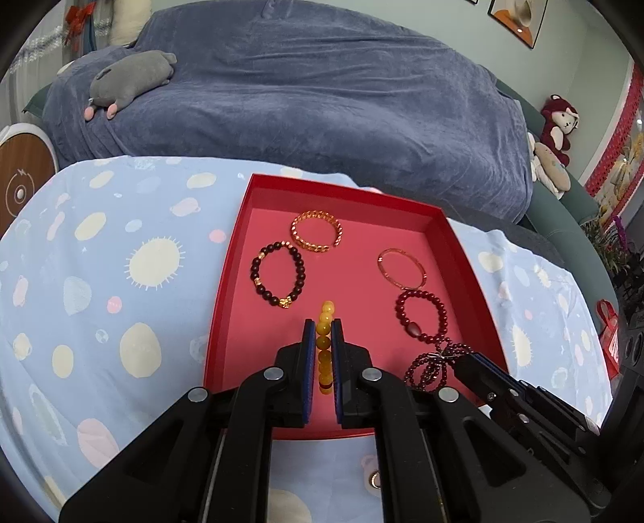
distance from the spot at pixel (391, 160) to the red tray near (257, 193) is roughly 63.6 centimeters
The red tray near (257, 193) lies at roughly 26.6 centimeters from the camera.
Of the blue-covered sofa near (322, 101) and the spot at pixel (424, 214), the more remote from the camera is the blue-covered sofa near (322, 101).
